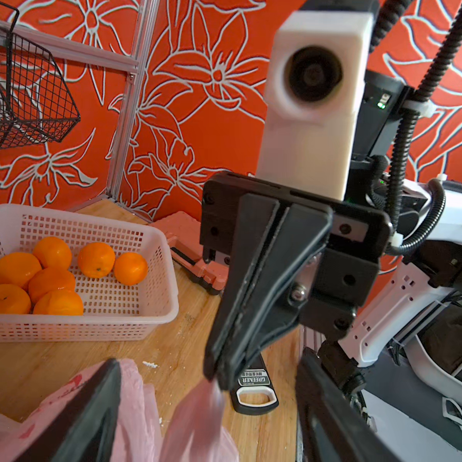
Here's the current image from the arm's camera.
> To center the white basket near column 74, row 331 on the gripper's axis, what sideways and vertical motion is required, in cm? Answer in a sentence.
Aligning the claw with the white basket near column 74, row 331 in the gripper's frame takes 22.3 cm to the left and 25.7 cm down.
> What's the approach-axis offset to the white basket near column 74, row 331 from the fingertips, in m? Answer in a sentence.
The axial distance from the jaws to the white basket near column 74, row 331 is 0.246 m.
